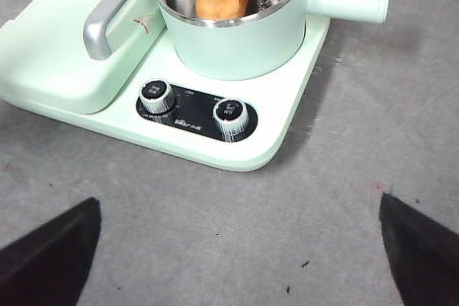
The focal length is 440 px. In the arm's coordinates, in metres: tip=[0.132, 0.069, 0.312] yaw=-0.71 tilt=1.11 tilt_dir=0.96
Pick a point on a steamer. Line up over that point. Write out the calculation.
Steamer: pixel (232, 27)
Where the gripper would land: below the picture
Error right in the picture ≈ -0.036 m
Error up in the picture ≈ 0.269 m
Picture right, in the arm's axes = (cos(yaw), sin(yaw)) = (cos(-0.71), sin(-0.71)) = (0.758, -0.652)
Picture up, in the arm's axes = (-sin(yaw), cos(yaw)) = (0.652, 0.758)
Move = error right · picture right + error up · picture up = -0.036 · (0.758, -0.652) + 0.269 · (0.652, 0.758) = (0.148, 0.227) m
New position = tip + move = (0.132, 0.069) + (0.148, 0.227) = (0.280, 0.296) m
Length of the move = √(0.148² + 0.227²) = 0.271 m
Lined up to begin with (within 0.02 m)? 0.271 ≥ 0.02, so no
